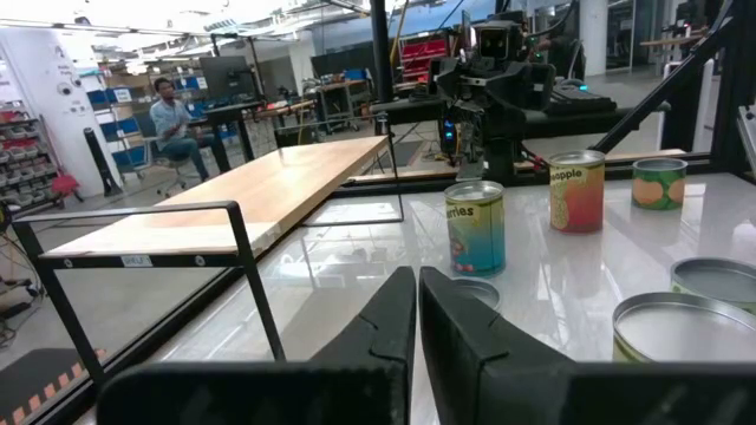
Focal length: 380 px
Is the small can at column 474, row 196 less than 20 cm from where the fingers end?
No.
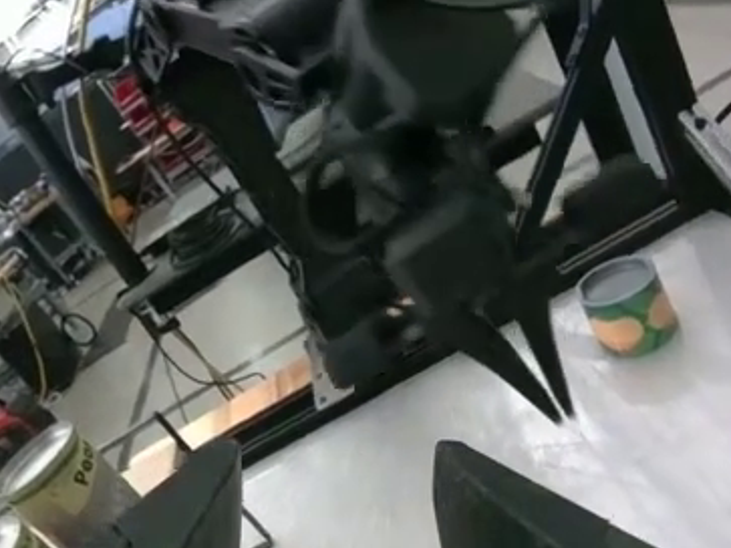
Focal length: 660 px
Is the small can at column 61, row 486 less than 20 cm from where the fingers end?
No.
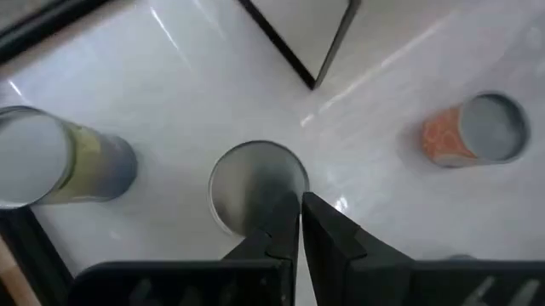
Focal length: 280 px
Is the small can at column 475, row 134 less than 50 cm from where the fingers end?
Yes.
